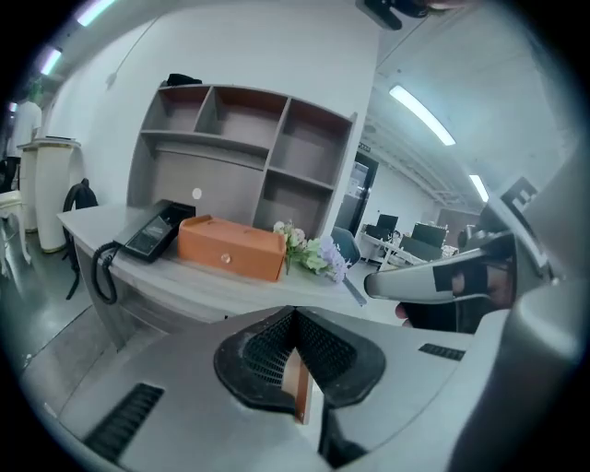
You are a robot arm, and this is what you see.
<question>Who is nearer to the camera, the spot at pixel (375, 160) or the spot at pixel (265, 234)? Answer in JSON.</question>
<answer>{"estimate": "spot at pixel (265, 234)"}</answer>
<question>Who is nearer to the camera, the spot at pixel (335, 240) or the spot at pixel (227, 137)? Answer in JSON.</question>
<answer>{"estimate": "spot at pixel (227, 137)"}</answer>
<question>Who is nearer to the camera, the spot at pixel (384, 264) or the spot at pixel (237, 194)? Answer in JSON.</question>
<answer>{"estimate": "spot at pixel (237, 194)"}</answer>
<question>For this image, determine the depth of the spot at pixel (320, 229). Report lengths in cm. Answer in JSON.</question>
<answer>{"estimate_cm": 53.4}</answer>
